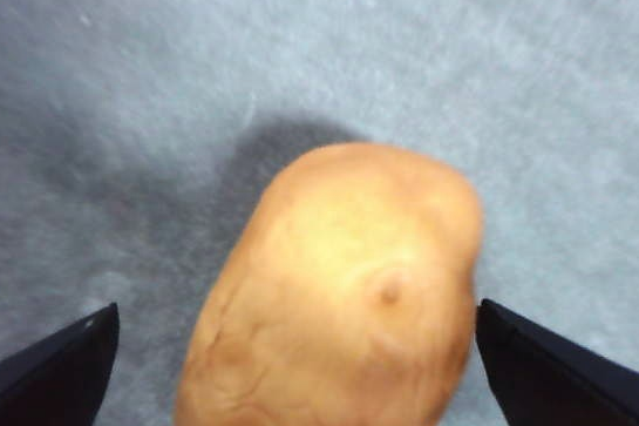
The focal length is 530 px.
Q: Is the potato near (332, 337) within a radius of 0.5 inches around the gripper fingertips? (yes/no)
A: No.
